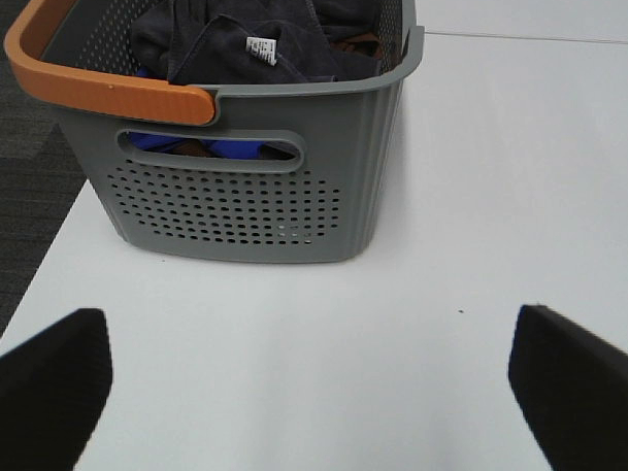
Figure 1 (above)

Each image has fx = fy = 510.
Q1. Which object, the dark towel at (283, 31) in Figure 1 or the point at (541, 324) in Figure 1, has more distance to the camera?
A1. the dark towel at (283, 31) in Figure 1

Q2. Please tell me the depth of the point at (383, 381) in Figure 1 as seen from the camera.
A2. 0.378 m

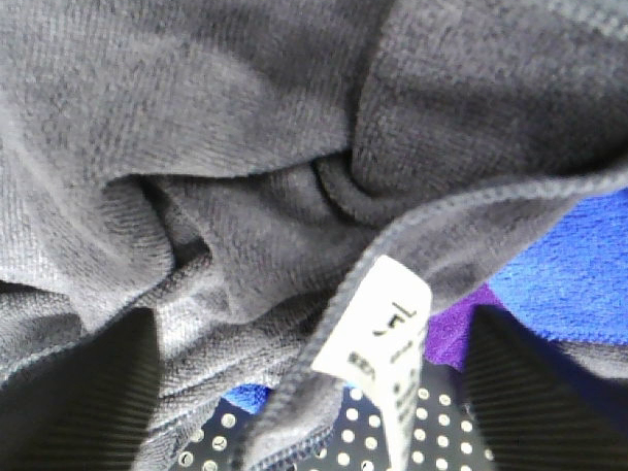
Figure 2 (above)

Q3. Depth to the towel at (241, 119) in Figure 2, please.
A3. 0.103 m

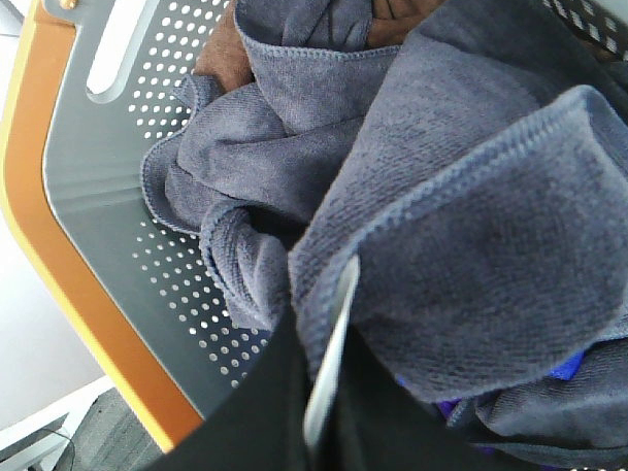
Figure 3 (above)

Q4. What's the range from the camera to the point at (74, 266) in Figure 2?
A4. 0.134 m

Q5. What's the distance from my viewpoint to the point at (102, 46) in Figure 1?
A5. 0.428 m

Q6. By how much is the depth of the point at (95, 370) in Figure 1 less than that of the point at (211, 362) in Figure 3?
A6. 0.188 m

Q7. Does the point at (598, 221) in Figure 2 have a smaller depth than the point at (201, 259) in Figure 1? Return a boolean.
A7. true

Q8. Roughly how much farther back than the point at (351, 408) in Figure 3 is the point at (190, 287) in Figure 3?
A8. 0.252 m

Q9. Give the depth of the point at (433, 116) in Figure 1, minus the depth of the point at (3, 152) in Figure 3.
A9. 0.289 m

